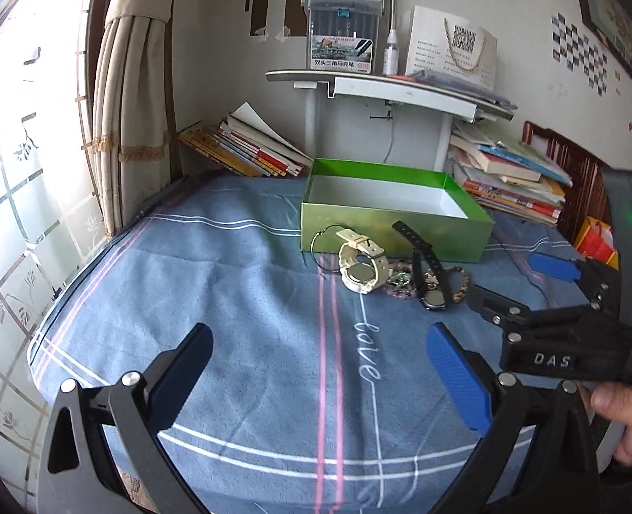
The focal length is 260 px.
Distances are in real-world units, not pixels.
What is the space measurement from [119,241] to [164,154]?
19.1 centimetres

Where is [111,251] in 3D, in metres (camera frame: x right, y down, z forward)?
(-0.336, -0.007, 0.329)

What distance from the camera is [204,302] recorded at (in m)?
0.27

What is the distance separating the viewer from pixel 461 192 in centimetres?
40.3

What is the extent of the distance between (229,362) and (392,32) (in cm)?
63.5

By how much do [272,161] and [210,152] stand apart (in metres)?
0.15

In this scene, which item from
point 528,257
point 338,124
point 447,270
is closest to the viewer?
point 447,270

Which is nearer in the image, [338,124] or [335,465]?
[335,465]

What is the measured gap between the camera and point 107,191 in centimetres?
32.2

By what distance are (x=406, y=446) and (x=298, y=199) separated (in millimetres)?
431

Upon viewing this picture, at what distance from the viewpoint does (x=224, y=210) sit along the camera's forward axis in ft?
1.43

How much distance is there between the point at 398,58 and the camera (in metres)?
0.41

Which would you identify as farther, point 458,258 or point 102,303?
point 458,258

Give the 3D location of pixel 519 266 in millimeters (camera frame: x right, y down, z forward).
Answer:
(346, 18, 343)

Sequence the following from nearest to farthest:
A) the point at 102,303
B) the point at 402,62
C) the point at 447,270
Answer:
1. the point at 102,303
2. the point at 447,270
3. the point at 402,62

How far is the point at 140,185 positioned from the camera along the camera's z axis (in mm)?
389

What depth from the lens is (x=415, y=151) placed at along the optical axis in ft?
2.14

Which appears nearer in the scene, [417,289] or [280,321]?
[280,321]

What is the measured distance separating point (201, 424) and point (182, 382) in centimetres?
13.2

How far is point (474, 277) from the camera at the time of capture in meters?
0.32

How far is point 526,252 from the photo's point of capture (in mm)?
376

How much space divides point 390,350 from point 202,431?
0.609ft

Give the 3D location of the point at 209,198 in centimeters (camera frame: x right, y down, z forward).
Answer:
(-21.2, -11.6, 47.7)
